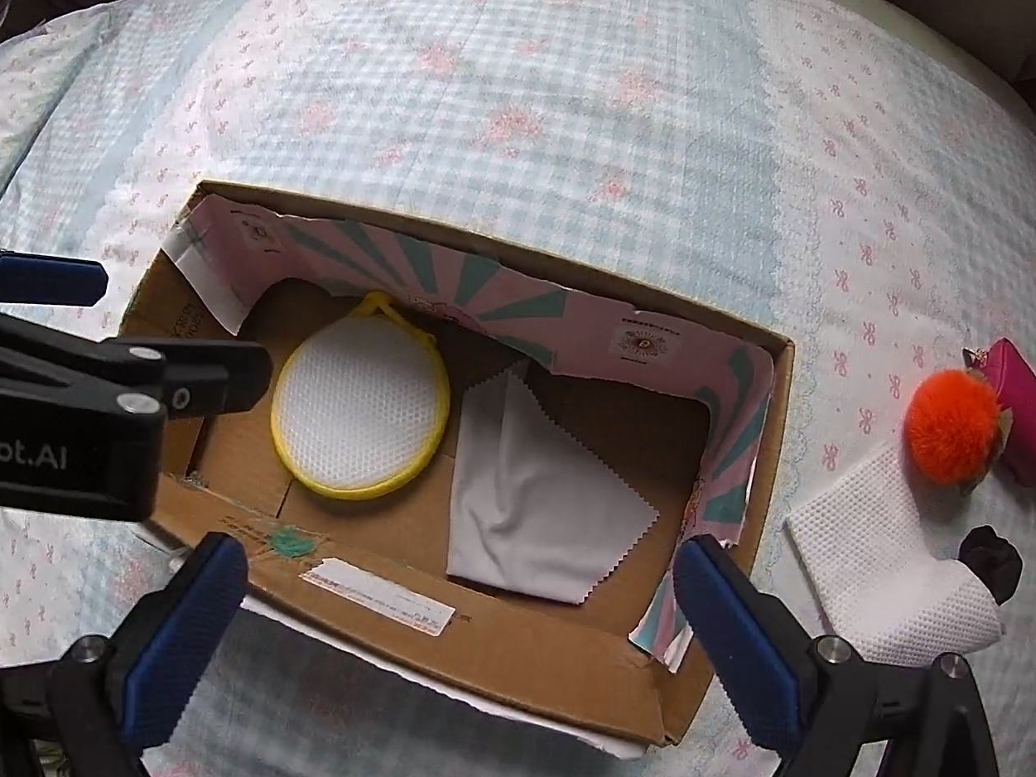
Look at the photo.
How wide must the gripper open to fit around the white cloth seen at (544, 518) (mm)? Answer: 109 millimeters
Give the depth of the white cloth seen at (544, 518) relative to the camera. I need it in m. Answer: 0.263 meters
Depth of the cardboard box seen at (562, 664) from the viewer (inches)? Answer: 7.5 inches
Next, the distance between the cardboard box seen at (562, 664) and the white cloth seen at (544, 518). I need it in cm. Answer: 8.7 centimeters
